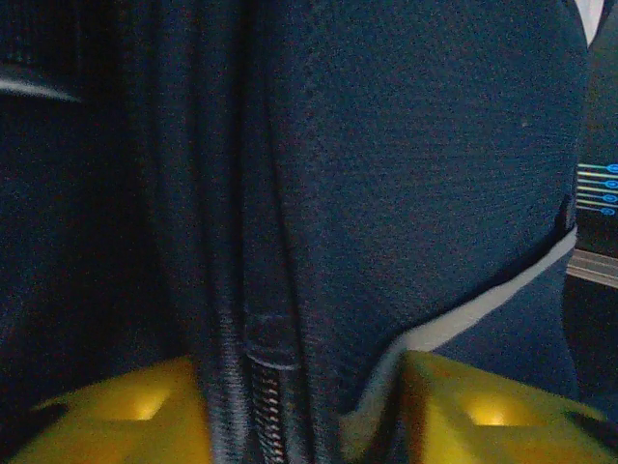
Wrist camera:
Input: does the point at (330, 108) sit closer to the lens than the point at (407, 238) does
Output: yes
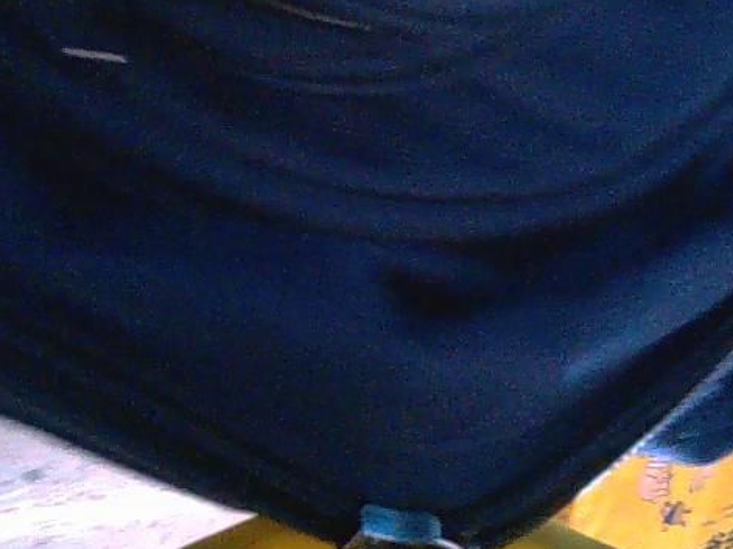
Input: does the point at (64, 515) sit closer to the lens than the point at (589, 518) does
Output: yes
